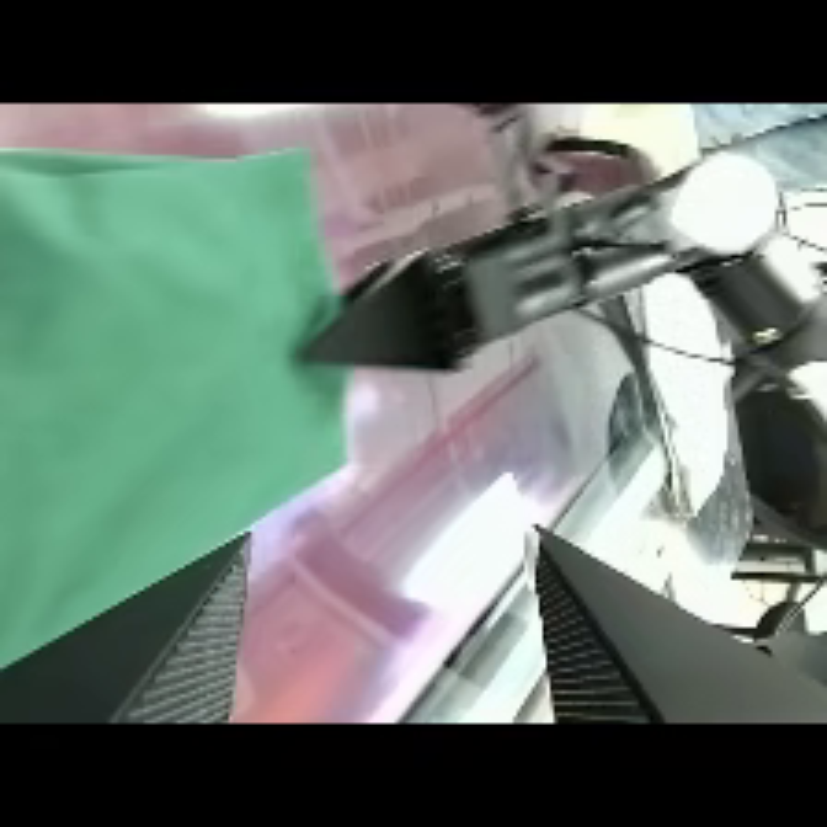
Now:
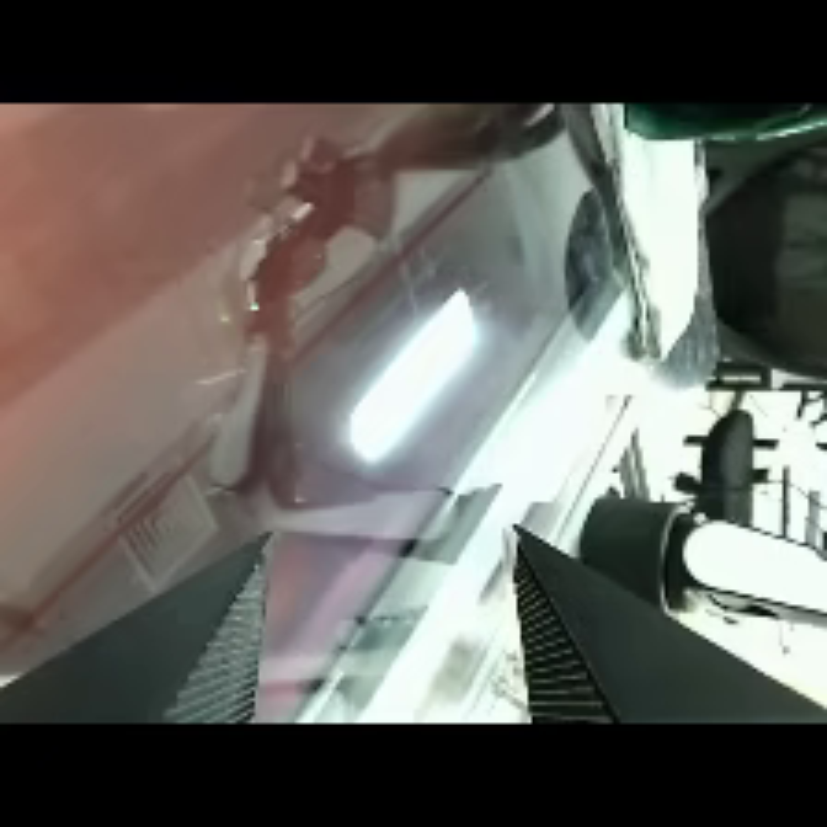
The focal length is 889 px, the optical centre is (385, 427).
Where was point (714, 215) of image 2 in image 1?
[749, 401]
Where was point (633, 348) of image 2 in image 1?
[666, 503]
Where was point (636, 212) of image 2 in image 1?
[664, 378]
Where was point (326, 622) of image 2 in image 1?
[378, 700]
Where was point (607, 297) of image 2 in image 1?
[639, 451]
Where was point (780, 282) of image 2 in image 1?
[817, 464]
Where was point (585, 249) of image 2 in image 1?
[617, 406]
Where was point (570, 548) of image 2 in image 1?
hidden
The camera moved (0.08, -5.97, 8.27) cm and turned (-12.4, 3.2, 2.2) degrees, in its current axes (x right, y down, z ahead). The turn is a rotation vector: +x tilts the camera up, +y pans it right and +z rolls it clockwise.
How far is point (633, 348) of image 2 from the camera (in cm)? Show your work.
In image 1: (666, 503)
Lens distortion: small
Corrected for the turn = (666, 503) rotated by (12.4, -3.2, -2.2) degrees = (613, 300)
Disparity in y = 300 - 348 = -48 px
Pixels from centre = 300 - 427 = -127 px
Depth = (focal length * move down - pixels from centre * move ahead) / disparity = (889 * (-5.97) - (-127) * 8.27) / (-48) = (-5307.33 - (-1050.29)) / (-48) = -4257.04 / (-48) = 88.7 cm
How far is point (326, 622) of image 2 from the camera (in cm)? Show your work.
In image 1: (378, 700)
Lens distortion: small
Corrected for the turn = (378, 700) rotated by (12.4, -3.2, -2.2) degrees = (336, 501)
Disparity in y = 501 - 622 = -121 px
Pixels from centre = 501 - 427 = 74 px
Depth = (focal length * move down - pixels from centre * move ahead) / disparity = (889 * (-5.97) - 74 * 8.27) / (-121) = (-5307.33 - 611.98) / (-121) = -5919.31 / (-121) = 48.9 cm
